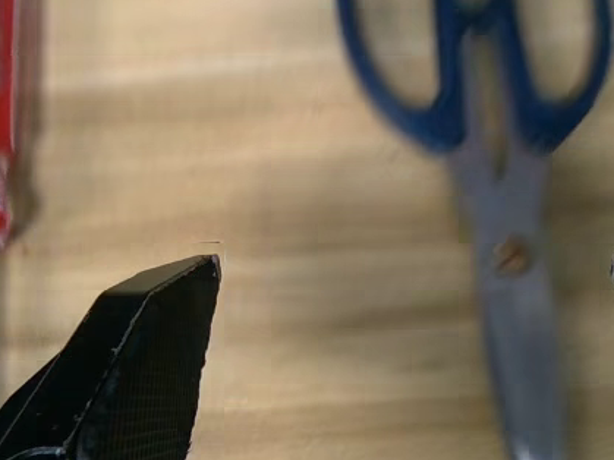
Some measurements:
Query: Estimate depth: pixel x=365, y=309.
[1] 15.0 cm [2] 7.2 cm
Result: 1
Query: Is pixel x=430, y=451 less than 7 cm from the camera?
[1] No [2] Yes
Result: 1
Query: Please report the distance between the lens and pixel x=101, y=323.
[1] 5.2 cm [2] 7.4 cm [3] 10.5 cm [4] 3.7 cm
Result: 2
Query: Find the distance between pixel x=400, y=287 and the camera.
[1] 3.3 cm [2] 15.0 cm [3] 7.1 cm
Result: 2
